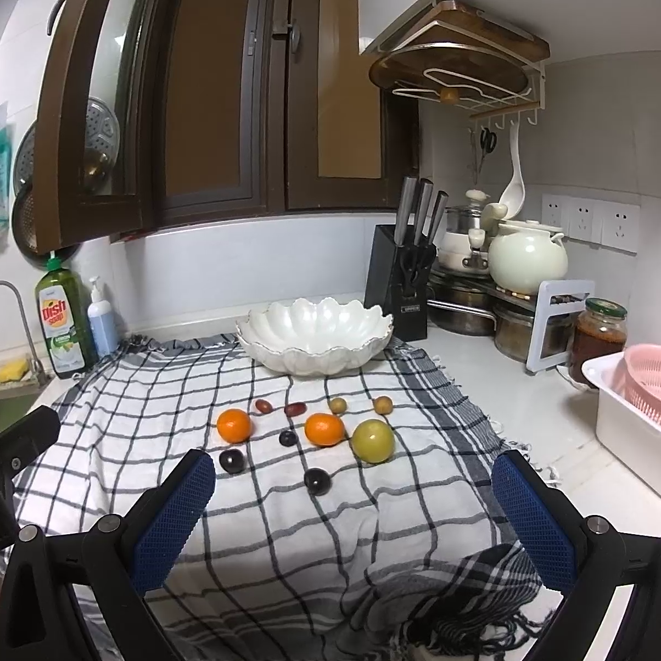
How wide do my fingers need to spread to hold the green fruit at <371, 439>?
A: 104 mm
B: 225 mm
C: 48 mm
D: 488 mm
C: 48 mm
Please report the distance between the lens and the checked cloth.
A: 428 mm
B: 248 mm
B: 248 mm
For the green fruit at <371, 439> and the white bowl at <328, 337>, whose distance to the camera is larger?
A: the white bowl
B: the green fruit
A: the white bowl
